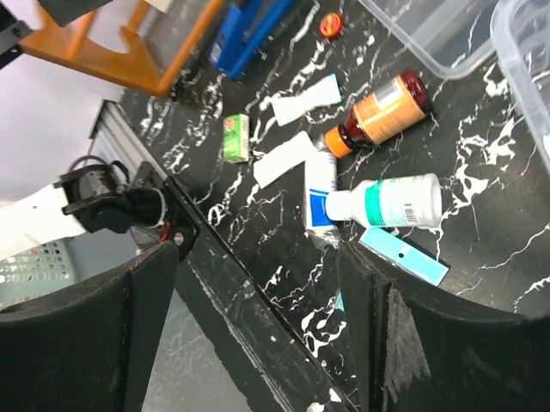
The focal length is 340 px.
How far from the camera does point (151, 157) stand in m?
0.59

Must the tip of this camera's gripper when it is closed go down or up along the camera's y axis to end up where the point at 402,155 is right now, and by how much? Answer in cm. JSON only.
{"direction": "up", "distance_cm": 6.8}

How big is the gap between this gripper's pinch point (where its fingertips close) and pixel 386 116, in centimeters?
20.4

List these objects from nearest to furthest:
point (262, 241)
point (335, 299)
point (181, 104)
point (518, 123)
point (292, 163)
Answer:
point (518, 123) → point (335, 299) → point (292, 163) → point (262, 241) → point (181, 104)

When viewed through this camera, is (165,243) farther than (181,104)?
No

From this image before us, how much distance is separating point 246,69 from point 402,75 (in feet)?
0.78

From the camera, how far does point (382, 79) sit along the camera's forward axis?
340 mm

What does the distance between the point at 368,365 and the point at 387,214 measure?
0.20 metres

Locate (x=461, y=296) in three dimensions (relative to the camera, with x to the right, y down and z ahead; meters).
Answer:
(0.160, 0.075, 0.288)

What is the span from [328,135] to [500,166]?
0.493ft

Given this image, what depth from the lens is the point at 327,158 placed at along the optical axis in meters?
0.35

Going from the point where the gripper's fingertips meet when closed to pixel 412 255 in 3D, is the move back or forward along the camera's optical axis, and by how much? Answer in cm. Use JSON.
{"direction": "forward", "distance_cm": 15.6}

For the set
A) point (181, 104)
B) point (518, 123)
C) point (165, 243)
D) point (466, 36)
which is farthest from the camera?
point (181, 104)

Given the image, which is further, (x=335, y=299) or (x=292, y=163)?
(x=292, y=163)

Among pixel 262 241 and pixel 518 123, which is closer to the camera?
pixel 518 123

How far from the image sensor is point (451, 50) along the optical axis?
30.1 centimetres

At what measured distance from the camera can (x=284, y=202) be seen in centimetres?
41.0

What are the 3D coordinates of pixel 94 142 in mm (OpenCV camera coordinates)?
(-398, -147, 736)

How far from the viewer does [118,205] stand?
456 mm

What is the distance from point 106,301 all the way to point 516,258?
11.68 inches

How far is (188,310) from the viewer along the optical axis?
0.51 meters

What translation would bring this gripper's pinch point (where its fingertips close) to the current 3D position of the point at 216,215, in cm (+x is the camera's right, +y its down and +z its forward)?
(-7.5, -0.8, 33.2)

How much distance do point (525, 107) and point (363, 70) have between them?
0.21 m

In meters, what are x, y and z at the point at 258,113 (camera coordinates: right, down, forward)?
(-0.023, -0.125, 0.441)

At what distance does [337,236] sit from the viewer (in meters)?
0.35

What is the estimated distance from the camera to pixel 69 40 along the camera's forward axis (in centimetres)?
44.3

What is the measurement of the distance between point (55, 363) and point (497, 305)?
0.31 meters
